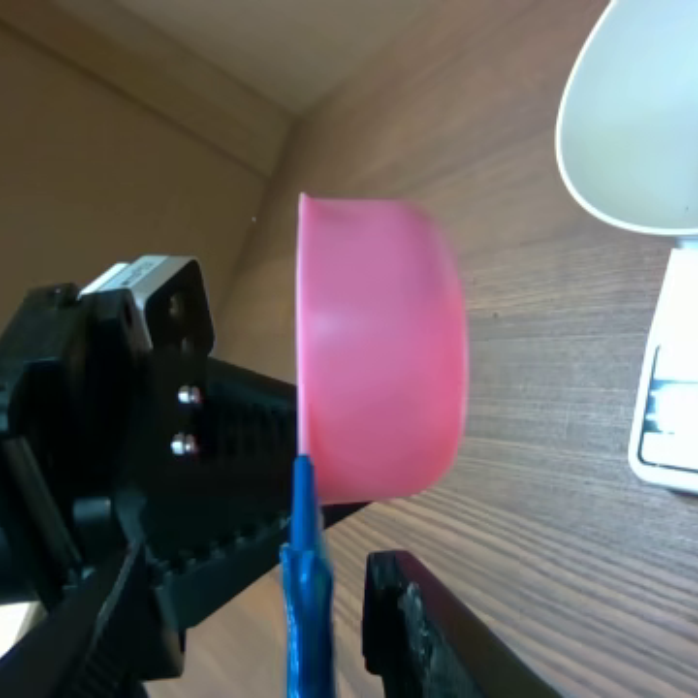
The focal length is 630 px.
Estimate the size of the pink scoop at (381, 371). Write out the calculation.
Real span ≈ 6.5 cm
Edges: (381, 202), (381, 499)
Span in pixels = 499 - 202 = 297 px
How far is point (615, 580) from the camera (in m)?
0.28
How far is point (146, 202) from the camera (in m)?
0.89
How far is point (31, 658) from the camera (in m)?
0.06
